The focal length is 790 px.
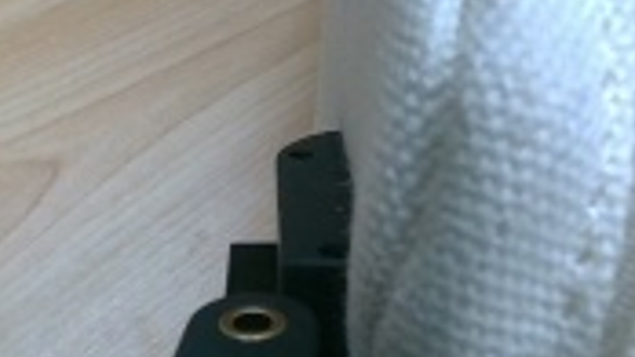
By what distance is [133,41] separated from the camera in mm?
197

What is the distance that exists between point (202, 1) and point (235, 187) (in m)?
0.060

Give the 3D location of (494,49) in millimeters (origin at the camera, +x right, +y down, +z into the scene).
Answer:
(14, -10, 64)

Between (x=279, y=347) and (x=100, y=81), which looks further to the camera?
(x=100, y=81)

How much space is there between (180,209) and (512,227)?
116 mm

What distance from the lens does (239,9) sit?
21.2 centimetres

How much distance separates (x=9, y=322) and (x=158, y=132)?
0.055 meters

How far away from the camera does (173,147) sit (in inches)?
7.10

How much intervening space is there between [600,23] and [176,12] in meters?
0.157

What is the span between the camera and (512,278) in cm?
6.4

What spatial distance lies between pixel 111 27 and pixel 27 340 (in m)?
0.086

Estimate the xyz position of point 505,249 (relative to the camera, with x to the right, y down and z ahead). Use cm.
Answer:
(1.5, 0.6, 6.4)

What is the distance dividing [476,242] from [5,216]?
0.124m

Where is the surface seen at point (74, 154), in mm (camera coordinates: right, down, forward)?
(-53, -5, 174)

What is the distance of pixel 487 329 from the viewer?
6.5 centimetres

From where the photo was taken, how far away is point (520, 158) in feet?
0.208

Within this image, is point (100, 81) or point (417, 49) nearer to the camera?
point (417, 49)

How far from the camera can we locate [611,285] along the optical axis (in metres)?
0.062

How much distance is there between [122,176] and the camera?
0.566 ft

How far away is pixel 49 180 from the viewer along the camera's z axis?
169 millimetres
